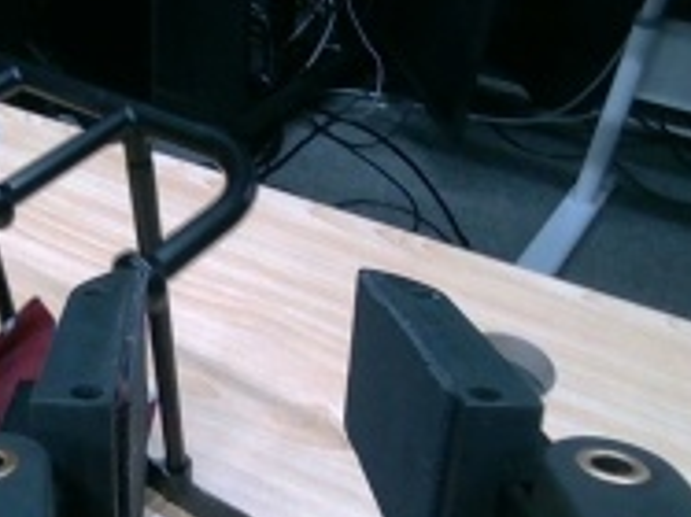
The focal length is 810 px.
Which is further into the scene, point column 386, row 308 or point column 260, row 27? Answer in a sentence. Of the two, point column 386, row 308 and point column 260, row 27, the farther is point column 260, row 27.
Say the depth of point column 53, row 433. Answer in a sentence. Point column 53, row 433 has a depth from the camera of 7 cm.
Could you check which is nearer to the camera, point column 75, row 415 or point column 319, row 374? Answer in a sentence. Depth-wise, of point column 75, row 415 and point column 319, row 374, the nearer is point column 75, row 415.
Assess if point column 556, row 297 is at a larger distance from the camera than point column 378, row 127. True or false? false
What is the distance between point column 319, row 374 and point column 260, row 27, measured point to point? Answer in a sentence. As the crow flies, point column 319, row 374 to point column 260, row 27 is 143 cm.
